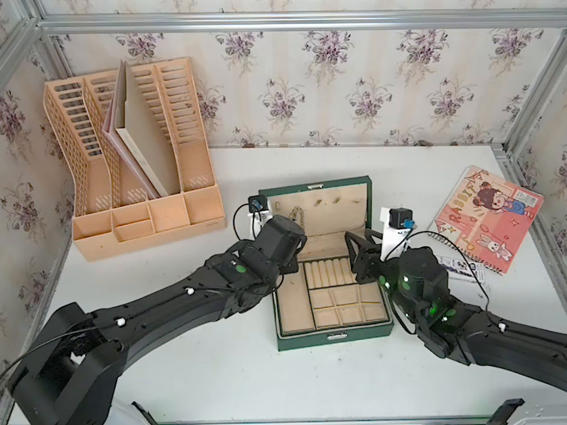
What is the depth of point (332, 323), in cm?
85.4
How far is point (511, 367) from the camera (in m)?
0.560
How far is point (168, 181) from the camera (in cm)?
104.7
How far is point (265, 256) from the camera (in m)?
0.646
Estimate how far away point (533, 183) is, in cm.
119.4
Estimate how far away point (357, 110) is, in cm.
119.4
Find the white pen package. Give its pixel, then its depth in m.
(459, 270), 0.970 m
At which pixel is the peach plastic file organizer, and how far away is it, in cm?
(128, 146), 87.6 cm
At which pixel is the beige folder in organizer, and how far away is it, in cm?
(142, 129), 102.9 cm
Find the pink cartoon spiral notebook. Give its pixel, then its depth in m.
(486, 218), 1.073 m
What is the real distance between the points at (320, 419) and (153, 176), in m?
0.594
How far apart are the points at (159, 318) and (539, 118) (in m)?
1.101
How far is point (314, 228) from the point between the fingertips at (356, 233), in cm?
11.2
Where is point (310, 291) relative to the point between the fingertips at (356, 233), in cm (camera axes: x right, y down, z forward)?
-8.4, 12.6, 5.6
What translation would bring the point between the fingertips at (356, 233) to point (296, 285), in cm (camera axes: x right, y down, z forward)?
-11.3, 11.8, 8.0
